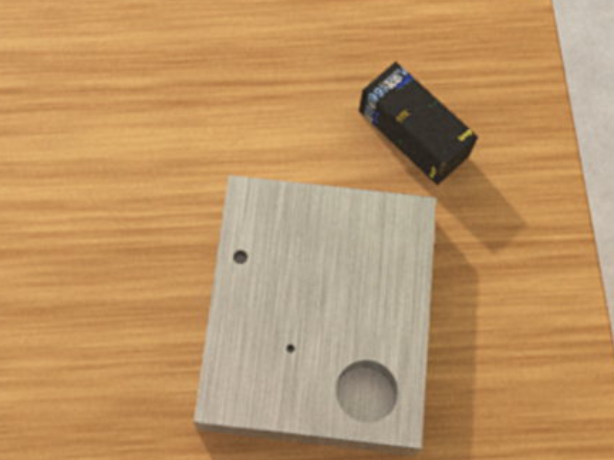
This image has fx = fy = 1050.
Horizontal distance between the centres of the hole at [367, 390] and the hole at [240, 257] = 9.1cm
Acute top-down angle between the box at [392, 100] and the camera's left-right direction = 47 deg
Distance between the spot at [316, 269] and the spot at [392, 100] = 10.2cm
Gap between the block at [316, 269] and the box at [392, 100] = 1.6cm
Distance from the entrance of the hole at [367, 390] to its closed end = 1.8cm
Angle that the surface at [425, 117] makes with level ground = 0 deg
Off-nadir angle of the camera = 19 deg
